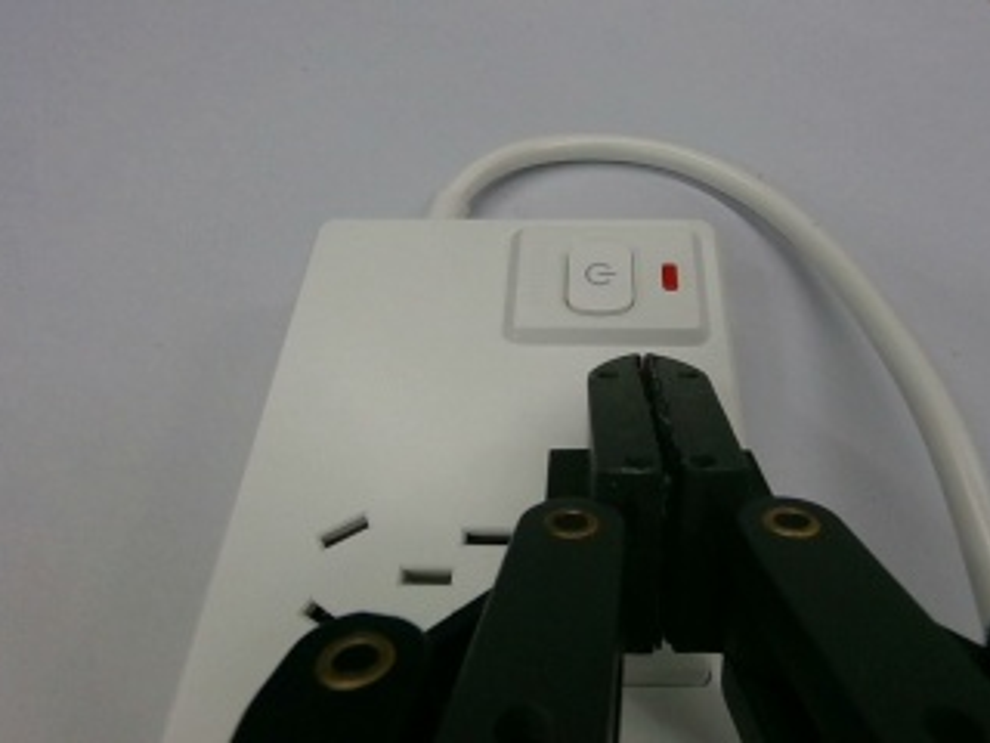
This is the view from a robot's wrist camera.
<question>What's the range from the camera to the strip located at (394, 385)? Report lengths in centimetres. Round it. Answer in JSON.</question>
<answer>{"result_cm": 12}</answer>
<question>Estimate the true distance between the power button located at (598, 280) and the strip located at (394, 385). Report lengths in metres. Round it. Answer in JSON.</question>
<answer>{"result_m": 0.04}</answer>
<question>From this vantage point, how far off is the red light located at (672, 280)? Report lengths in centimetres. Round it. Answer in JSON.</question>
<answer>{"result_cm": 13}</answer>
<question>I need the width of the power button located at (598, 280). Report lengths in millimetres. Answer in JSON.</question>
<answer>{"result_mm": 13}</answer>
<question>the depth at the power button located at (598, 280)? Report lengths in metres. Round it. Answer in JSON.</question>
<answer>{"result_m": 0.13}</answer>
